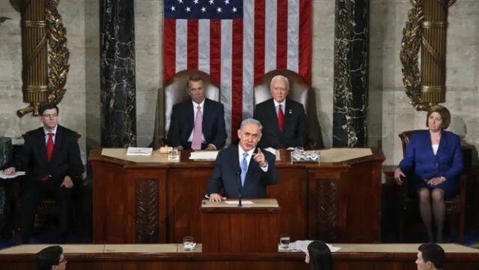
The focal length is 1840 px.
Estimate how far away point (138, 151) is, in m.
19.48
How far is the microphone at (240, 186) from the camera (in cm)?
1449.2
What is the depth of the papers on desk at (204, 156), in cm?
1898.4
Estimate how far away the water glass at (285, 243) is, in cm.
1443.7
